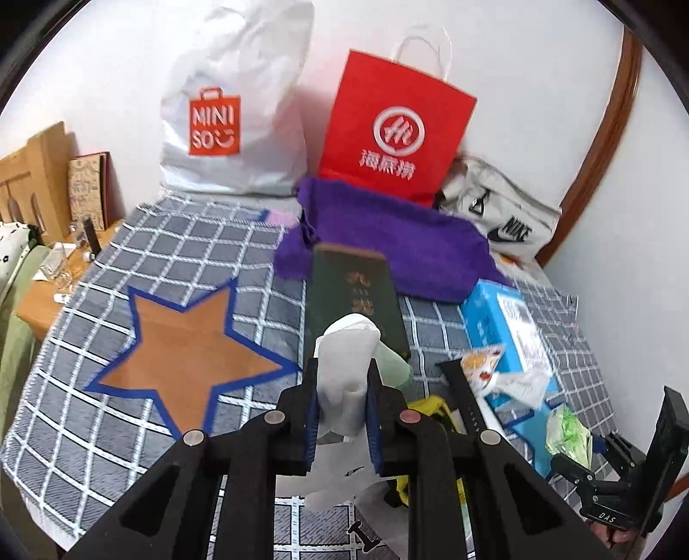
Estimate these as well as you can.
Distance of the checked blanket at (181,259) from the lens?
A. 1.104 m
B. 0.272 m
C. 0.548 m
D. 0.135 m
B
How long would a straight line from the dark green box at (353,297) to the limp white glove at (347,345) be?
A. 0.111 m
B. 0.076 m
A
dist the checked blanket at (181,259) to the purple towel at (401,241)?
A. 0.319 m
B. 0.170 m
C. 0.091 m
A
Camera distance of the purple towel at (401,241)?
A. 0.408 m
B. 0.205 m
A
What's the depth to the dark green box at (353,297)?
A. 0.217 m
B. 0.100 m
A
Depth check: is pixel (540,362) in front of pixel (141,348) from the camera's point of view?
A. Yes
B. No
B
What is the depth value of the limp white glove at (347,345)?
A. 0.222 m
B. 0.108 m
C. 0.455 m
D. 0.934 m
B
